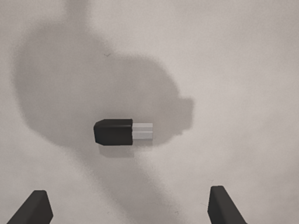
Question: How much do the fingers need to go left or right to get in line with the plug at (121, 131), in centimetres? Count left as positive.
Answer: 0.9

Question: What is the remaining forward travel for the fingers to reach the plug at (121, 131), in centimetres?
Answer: 4.9

